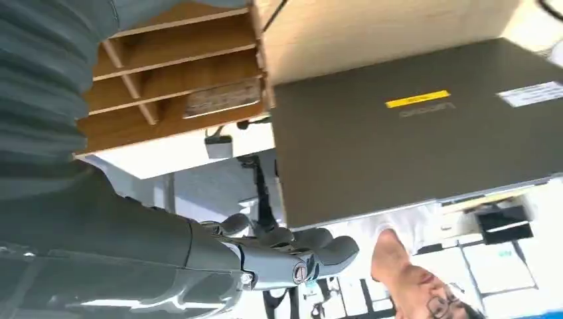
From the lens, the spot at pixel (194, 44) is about 214 millimeters away.
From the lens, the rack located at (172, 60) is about 209 millimeters away.
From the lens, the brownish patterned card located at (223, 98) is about 212 millimeters away.
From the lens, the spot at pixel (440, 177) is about 258 millimeters away.
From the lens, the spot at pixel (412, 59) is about 410 millimeters away.
